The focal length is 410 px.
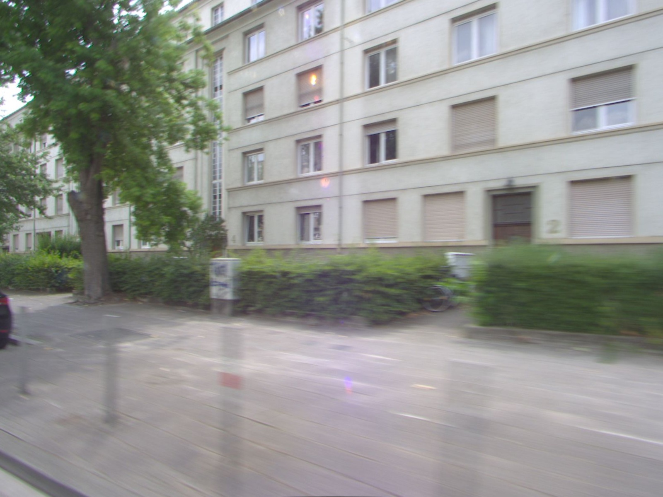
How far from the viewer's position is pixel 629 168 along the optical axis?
1150 cm

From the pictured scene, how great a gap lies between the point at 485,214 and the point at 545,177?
2084 millimetres

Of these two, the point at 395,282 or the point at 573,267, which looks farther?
the point at 395,282

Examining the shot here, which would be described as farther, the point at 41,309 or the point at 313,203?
the point at 313,203

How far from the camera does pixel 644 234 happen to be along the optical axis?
36.9 ft

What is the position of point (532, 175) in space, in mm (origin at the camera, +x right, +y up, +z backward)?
(6397, 2225, -12976)

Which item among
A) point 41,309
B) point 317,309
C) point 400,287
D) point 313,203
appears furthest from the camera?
point 313,203

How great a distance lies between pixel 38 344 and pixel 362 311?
5.72 metres

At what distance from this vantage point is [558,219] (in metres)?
12.5

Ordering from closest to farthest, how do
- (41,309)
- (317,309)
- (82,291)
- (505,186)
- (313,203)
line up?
(317,309)
(41,309)
(505,186)
(82,291)
(313,203)

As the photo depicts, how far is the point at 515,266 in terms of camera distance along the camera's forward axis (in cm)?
656

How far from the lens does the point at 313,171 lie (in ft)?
61.3

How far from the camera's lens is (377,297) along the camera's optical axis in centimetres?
812

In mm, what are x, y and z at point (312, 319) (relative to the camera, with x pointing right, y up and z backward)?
(-421, -1469, -8793)

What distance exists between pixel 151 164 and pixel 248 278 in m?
5.96

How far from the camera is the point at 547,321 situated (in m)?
6.37

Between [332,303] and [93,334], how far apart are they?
4.65 m

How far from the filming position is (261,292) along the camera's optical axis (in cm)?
980

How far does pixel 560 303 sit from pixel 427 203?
934cm

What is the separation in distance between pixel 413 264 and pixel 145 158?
28.0 ft

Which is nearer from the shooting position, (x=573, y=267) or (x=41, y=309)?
(x=573, y=267)

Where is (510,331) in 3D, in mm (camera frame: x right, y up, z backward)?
(2866, -1282, -6497)

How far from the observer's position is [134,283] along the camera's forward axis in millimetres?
13075
